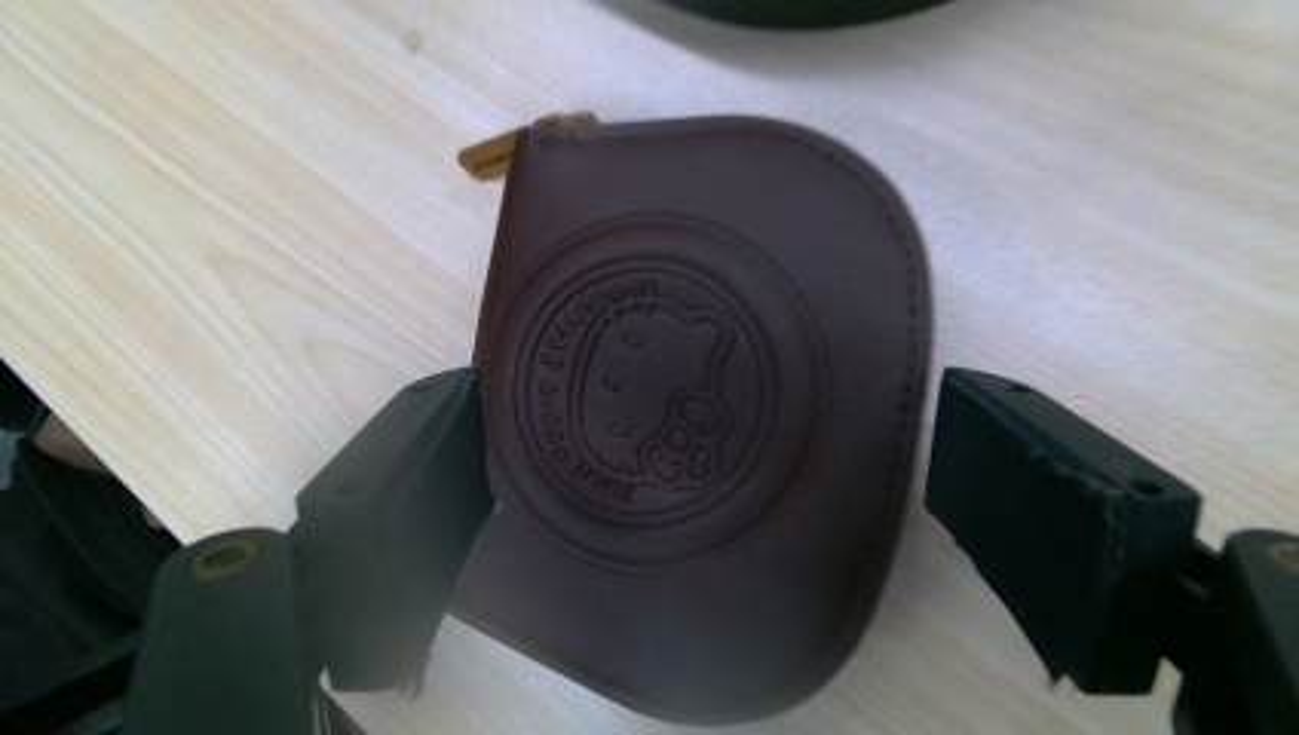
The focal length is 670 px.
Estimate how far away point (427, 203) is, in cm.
16.4
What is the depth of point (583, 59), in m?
0.15
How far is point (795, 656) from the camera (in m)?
0.11
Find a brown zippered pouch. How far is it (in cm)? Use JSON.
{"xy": [700, 356], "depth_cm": 11.7}
